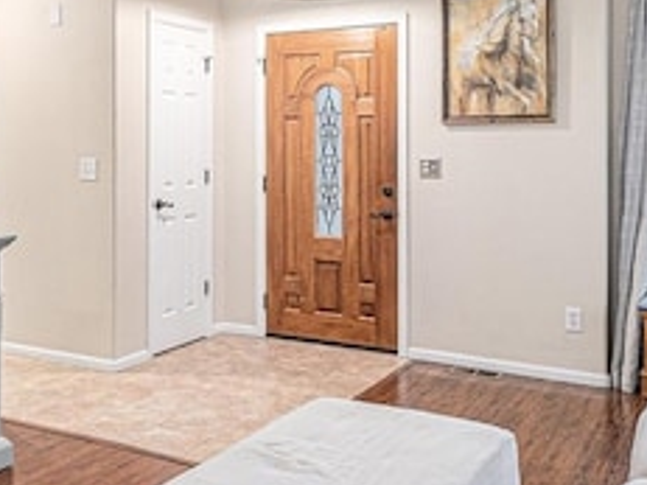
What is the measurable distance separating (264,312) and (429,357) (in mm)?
1126

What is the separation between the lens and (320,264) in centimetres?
570

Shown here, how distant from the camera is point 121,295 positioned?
4.93 meters

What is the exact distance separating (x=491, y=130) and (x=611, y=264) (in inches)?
37.6

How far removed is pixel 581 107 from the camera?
195 inches

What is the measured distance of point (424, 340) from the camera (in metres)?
5.47

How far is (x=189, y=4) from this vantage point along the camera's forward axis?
5.38 metres

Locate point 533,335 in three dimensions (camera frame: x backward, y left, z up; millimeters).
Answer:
(-5192, -1125, -488)

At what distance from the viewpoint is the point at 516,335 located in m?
5.24

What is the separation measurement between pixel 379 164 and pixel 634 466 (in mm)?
3098

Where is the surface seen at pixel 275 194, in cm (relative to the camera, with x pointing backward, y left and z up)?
(-577, 33, 32)

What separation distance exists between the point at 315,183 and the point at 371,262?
0.60 meters

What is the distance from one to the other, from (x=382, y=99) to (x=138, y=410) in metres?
2.39

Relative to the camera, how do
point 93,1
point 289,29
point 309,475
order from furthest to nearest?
point 289,29, point 93,1, point 309,475

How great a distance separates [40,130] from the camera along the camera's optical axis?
16.5 feet

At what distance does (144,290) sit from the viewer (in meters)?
5.13

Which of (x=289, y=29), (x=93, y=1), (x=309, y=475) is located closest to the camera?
(x=309, y=475)

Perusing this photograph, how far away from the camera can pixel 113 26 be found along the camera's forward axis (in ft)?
15.5

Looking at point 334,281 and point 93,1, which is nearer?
point 93,1

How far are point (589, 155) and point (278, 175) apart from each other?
1876 mm

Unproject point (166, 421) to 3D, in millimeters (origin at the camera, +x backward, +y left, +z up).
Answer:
(-4149, 752, -831)

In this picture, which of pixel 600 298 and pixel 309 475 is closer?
pixel 309 475

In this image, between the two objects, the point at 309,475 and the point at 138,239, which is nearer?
the point at 309,475
